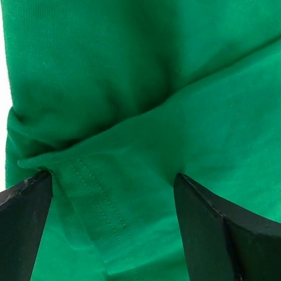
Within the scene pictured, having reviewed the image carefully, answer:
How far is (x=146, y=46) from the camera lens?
0.120 meters

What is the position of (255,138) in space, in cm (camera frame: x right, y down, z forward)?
(6.6, -0.1, 15.6)

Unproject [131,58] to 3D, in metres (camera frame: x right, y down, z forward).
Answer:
(-0.004, -0.037, 0.120)

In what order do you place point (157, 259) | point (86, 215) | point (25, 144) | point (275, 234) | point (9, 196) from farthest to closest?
point (157, 259), point (86, 215), point (25, 144), point (9, 196), point (275, 234)

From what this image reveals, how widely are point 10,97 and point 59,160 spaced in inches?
1.47

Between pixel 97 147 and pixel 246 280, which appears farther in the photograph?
pixel 97 147

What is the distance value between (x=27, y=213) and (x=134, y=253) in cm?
8.4

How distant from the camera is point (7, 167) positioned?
0.130 metres

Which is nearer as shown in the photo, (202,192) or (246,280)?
(246,280)

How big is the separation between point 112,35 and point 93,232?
4.19 inches

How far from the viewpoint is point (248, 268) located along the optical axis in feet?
0.204

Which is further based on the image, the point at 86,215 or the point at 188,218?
the point at 86,215

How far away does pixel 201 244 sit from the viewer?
0.098 meters

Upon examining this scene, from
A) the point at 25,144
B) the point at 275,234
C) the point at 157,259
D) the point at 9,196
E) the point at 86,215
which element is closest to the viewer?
the point at 275,234

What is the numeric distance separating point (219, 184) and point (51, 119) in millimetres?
105

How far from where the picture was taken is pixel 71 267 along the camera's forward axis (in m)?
0.167

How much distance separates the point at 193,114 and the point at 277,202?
0.338ft

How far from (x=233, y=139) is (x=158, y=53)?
2.57 inches

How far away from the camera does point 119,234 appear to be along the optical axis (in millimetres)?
154

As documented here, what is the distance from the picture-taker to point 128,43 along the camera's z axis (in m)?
0.117

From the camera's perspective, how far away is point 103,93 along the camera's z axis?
122 mm

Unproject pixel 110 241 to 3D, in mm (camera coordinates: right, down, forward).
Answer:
(-18, 60, 155)

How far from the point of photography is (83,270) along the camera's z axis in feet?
0.560
